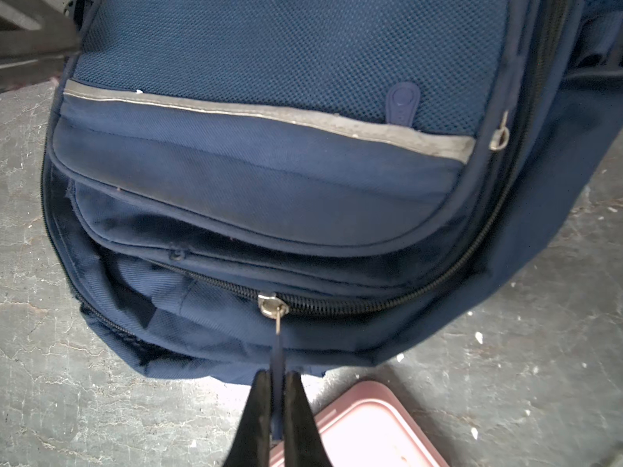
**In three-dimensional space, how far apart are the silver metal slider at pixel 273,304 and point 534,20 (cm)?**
Straight line: 14.8 cm.

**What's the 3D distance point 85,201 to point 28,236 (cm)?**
I get 21.8 cm.

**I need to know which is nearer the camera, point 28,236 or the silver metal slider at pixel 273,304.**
The silver metal slider at pixel 273,304 is in front.

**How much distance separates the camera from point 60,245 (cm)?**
About 15.1 cm.

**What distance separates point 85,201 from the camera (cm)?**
The depth is 13.4 cm.

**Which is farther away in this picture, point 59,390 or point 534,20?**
Probably point 59,390.

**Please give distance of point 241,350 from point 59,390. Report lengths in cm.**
About 24.8 cm apart.

